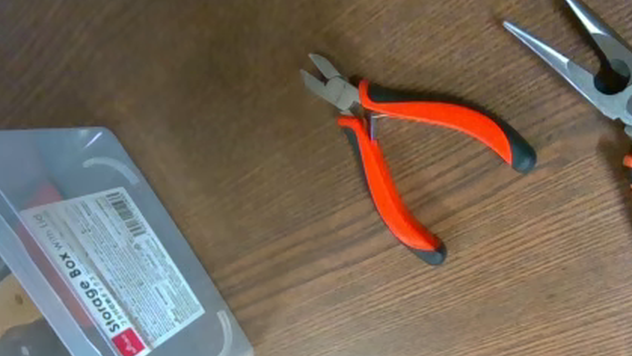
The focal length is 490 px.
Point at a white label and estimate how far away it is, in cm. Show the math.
Position in the image: (92, 233)
Edges: (70, 200), (168, 337)
Size in the image = sqrt((168 - 70)^2 + (337 - 200)^2) = 168 px
Physical size: about 8.1 cm
Depth = focal length * physical size / size in the image = 490 * 8.1 / 168 = 23.6 cm
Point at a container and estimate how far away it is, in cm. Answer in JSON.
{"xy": [67, 314], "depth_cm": 20.6}
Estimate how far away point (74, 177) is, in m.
0.244
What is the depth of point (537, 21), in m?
0.198
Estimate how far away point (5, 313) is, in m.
0.347
